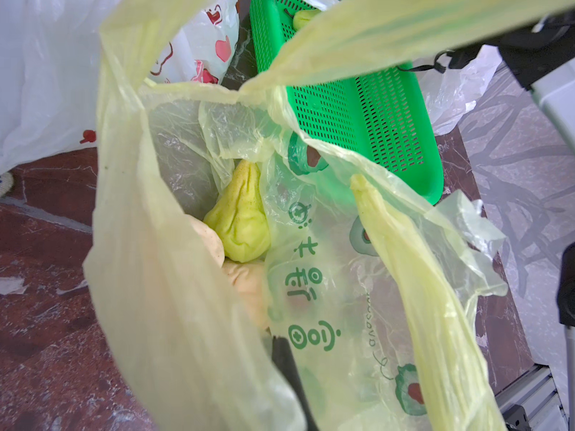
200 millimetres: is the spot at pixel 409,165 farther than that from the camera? yes
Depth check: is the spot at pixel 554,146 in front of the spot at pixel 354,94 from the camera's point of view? no
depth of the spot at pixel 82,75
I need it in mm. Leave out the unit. 144
